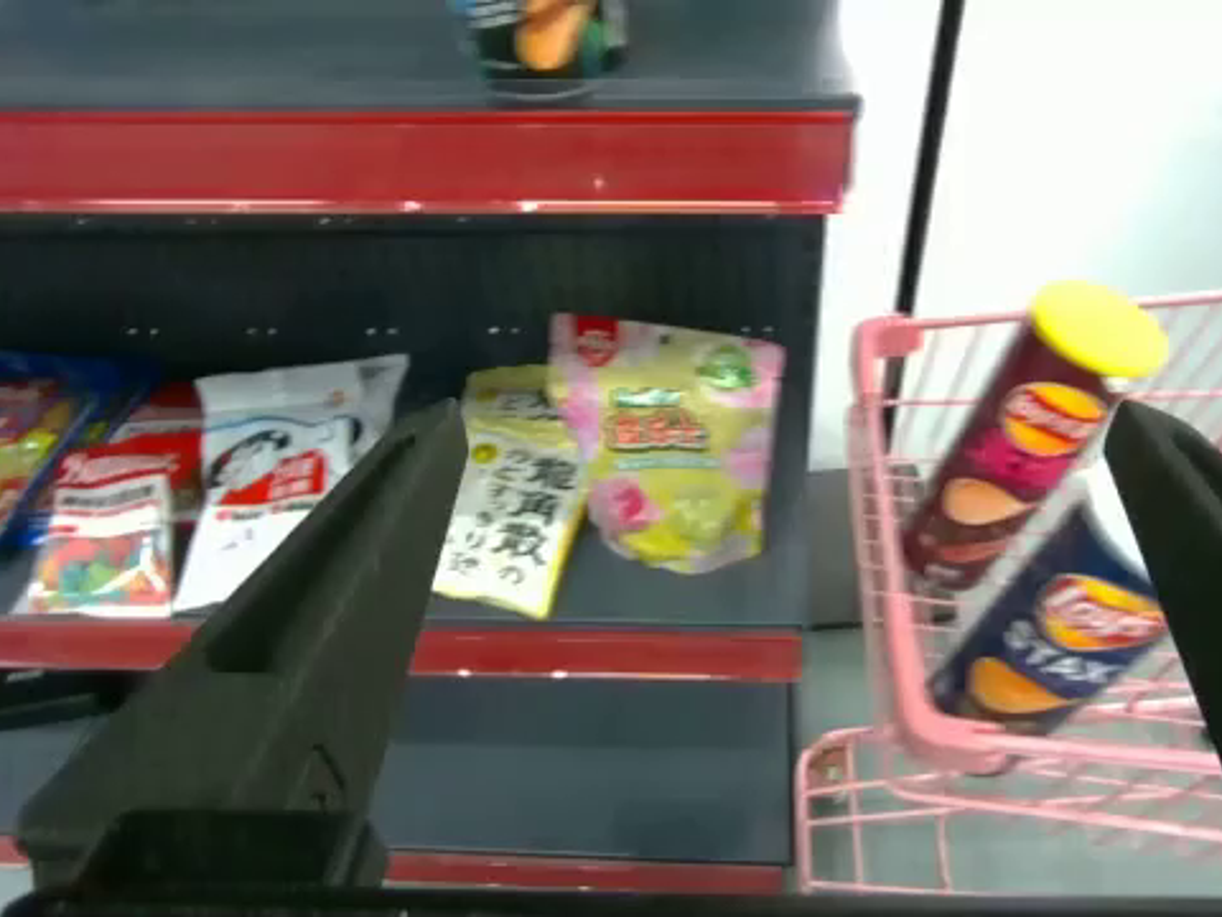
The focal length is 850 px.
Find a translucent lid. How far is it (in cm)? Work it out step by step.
Position in the image: (1103, 332)
Edge pixels: (1035, 302), (1164, 357)
Span in pixels = √((1164 − 1035)² + (357 − 302)²) = 140 px
Real span ≈ 6.6 cm
Distance from the camera = focal length × real span / span in pixels = 850 × 6.6 / 140 = 40.1 cm
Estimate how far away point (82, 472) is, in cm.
71.6
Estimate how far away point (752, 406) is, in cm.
58.0
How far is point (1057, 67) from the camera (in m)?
2.427
